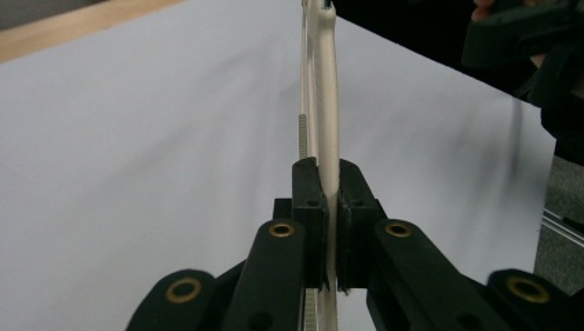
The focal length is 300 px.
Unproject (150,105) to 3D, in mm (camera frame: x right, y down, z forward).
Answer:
(-137, -58, 289)

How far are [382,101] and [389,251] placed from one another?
30.1 centimetres

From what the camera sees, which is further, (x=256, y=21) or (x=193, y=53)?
(x=256, y=21)

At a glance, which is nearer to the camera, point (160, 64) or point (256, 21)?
point (160, 64)

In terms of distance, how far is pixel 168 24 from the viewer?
37.8 centimetres

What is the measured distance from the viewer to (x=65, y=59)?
1.022 feet

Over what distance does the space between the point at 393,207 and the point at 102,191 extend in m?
0.234

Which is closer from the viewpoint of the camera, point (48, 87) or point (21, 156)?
point (21, 156)

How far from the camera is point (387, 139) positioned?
304 millimetres

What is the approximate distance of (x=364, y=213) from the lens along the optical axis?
0.078 m

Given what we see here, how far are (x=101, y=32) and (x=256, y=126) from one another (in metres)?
0.232

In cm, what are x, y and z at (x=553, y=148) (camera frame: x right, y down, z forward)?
(29.2, -1.9, 33.2)

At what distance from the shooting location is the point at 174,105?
29.3 centimetres

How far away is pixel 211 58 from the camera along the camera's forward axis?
0.347m

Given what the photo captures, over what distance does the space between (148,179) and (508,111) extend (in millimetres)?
408

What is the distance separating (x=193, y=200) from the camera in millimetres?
233

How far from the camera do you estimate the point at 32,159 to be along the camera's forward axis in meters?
0.237

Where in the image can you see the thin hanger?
(329,124)
